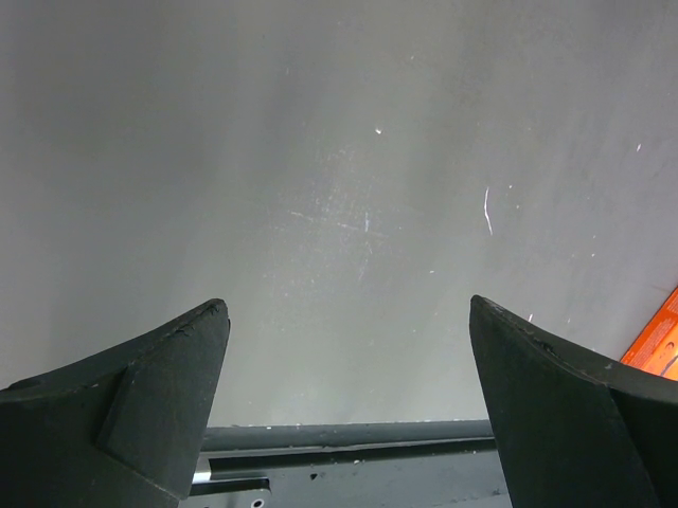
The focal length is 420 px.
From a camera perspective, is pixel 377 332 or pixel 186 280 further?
pixel 377 332

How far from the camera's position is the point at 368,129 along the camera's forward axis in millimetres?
260

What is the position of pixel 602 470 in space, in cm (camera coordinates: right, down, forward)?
(4.5, 3.7, 7.1)

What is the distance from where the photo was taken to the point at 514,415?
0.108 meters

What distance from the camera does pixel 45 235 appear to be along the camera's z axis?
20.6 centimetres

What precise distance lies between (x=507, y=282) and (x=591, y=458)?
310 millimetres

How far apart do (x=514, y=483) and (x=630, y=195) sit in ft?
1.282

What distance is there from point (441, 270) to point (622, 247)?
231mm

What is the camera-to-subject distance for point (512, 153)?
0.317 meters

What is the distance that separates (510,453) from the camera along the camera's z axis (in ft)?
0.364

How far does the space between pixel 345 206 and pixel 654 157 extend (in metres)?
0.327

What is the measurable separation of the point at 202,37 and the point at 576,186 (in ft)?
1.049

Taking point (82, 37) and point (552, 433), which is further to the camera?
point (82, 37)

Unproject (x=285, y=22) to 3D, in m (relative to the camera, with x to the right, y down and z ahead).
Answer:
(-0.031, -0.124, 0.219)

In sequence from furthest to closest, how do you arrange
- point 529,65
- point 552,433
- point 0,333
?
point 529,65 → point 0,333 → point 552,433

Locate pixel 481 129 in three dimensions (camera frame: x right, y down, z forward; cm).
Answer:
(9.9, -9.0, 29.6)

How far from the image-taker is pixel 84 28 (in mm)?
185

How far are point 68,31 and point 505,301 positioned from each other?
0.360m

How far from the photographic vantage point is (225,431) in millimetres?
297

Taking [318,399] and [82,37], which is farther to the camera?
[318,399]

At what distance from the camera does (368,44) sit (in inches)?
9.51

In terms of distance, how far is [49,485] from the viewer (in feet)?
0.214

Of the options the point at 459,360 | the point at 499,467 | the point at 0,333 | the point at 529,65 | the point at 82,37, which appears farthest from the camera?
the point at 499,467
